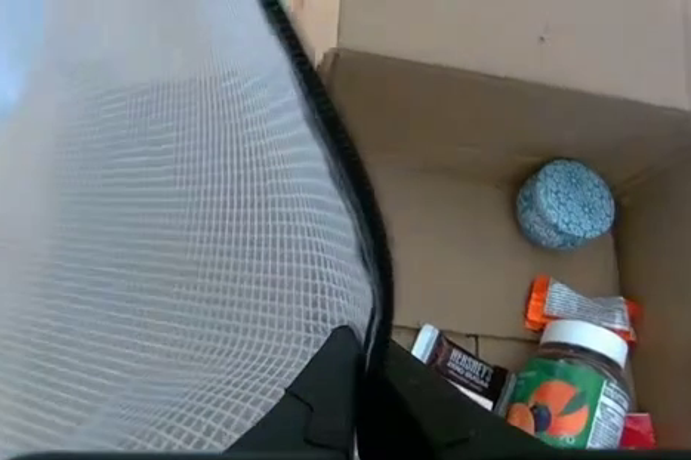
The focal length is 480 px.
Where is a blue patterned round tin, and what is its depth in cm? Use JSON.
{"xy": [567, 200], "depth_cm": 33.7}
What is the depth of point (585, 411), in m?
0.276
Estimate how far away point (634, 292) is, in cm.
36.0
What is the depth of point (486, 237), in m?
0.360
